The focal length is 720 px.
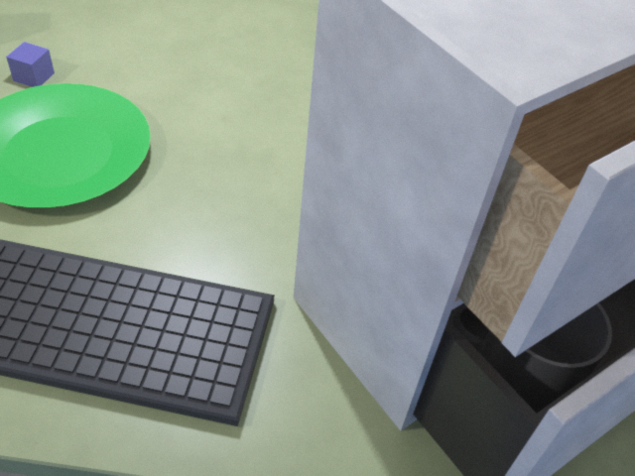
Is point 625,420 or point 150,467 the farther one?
point 625,420

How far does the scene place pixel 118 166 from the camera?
0.762m

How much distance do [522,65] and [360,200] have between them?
0.167 metres

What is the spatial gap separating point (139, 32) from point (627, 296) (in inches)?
26.40

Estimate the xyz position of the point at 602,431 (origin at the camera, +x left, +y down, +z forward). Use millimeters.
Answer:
(-230, 156, 582)

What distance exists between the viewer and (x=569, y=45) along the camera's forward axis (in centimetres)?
38.3

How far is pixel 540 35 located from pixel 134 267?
42.9 centimetres

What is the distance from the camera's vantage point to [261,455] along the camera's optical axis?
1.889 ft

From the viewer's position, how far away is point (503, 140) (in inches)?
14.19

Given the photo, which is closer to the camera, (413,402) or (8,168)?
(413,402)

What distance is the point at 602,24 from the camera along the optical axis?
399 millimetres

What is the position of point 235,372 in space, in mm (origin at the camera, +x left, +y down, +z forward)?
(69, 113, 604)

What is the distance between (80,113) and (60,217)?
15.5 centimetres

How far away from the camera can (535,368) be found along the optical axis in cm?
54.6

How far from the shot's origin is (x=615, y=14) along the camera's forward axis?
407 mm

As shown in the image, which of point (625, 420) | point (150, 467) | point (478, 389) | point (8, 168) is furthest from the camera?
point (8, 168)

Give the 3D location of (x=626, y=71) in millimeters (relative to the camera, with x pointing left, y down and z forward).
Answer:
(-281, -151, 657)

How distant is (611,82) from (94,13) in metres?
0.665

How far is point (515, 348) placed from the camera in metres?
0.442

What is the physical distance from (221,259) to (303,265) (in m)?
0.109

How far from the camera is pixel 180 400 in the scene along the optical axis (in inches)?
23.11

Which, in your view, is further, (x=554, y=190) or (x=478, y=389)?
(x=478, y=389)

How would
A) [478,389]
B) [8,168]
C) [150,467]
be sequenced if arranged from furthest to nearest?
[8,168] > [150,467] > [478,389]
